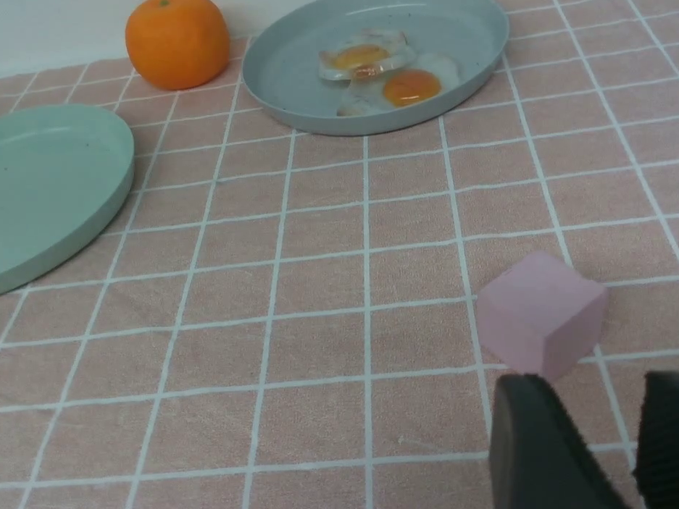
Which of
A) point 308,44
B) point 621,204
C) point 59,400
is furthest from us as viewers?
point 308,44

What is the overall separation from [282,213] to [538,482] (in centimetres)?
30.5

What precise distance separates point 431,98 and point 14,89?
0.382 meters

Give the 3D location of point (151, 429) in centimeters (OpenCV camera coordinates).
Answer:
(-8.3, 7.7, 28.7)

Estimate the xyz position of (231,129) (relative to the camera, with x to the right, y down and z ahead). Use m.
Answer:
(-0.075, -0.086, 0.456)

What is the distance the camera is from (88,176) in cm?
44.1

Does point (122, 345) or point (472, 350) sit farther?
point (122, 345)

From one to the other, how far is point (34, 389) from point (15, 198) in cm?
17.4

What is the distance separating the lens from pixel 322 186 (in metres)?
0.391

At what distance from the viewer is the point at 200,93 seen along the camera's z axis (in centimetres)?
50.4

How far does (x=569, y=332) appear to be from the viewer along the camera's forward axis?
0.251 metres

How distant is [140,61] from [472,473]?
387 millimetres

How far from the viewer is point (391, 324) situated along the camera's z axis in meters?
0.306

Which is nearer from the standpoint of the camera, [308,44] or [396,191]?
[396,191]

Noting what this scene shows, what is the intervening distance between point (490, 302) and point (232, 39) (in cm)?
39.4

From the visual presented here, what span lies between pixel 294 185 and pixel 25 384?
0.597 feet

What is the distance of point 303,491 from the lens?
0.254 m

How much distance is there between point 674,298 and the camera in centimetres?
28.7

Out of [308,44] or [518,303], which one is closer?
[518,303]

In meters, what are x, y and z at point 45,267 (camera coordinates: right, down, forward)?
(-0.167, 0.007, 0.372)

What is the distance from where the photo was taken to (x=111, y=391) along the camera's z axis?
1.008ft

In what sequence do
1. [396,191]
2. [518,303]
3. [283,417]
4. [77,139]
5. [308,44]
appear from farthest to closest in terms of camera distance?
[308,44] > [77,139] > [396,191] > [283,417] > [518,303]

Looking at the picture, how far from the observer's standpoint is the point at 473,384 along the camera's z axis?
275mm
